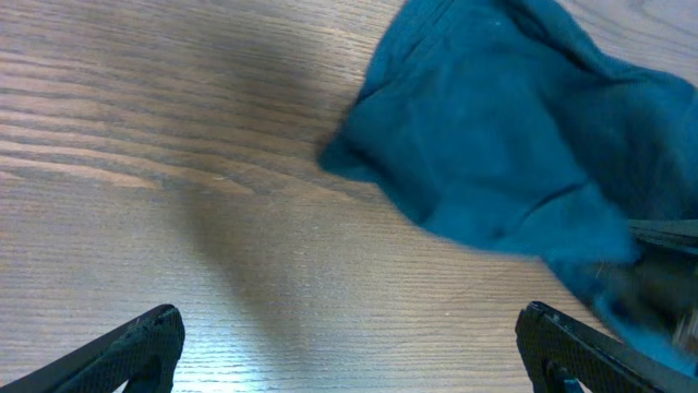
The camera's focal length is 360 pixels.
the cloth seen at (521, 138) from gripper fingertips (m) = 0.278
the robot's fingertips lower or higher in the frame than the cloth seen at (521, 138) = lower
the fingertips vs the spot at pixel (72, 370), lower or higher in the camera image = higher
